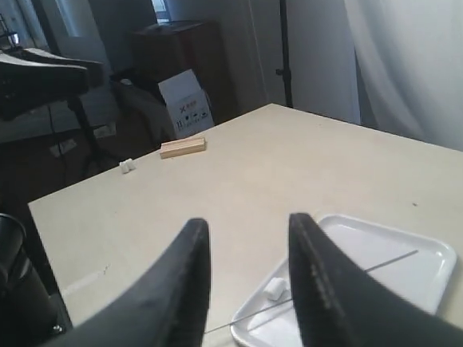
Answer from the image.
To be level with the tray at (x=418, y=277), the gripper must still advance 290 mm.
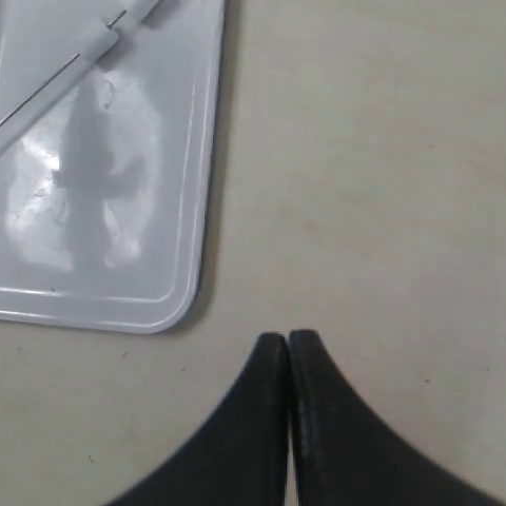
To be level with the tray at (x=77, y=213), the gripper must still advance 223 mm.
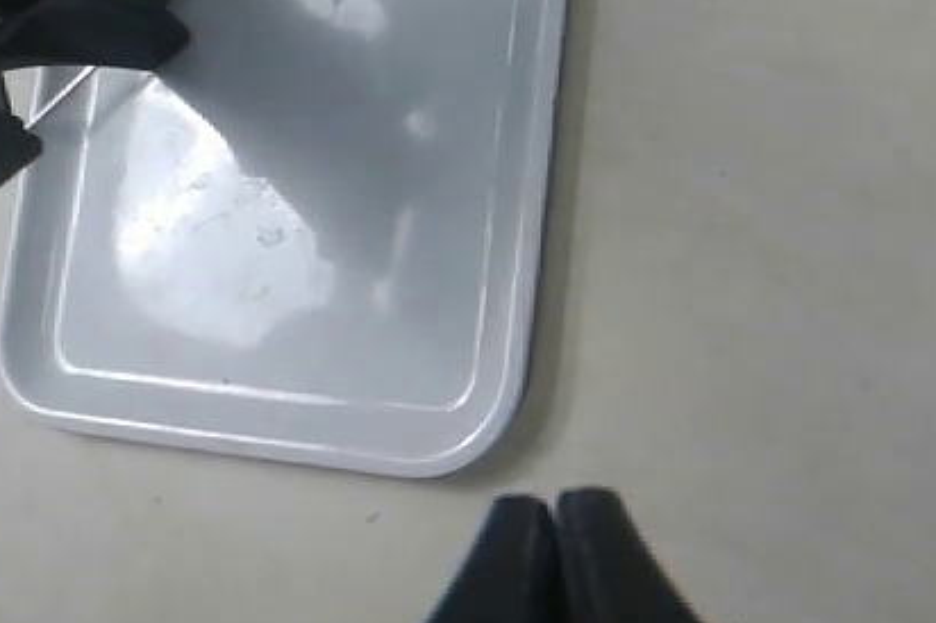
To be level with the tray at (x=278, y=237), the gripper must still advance 233 mm.
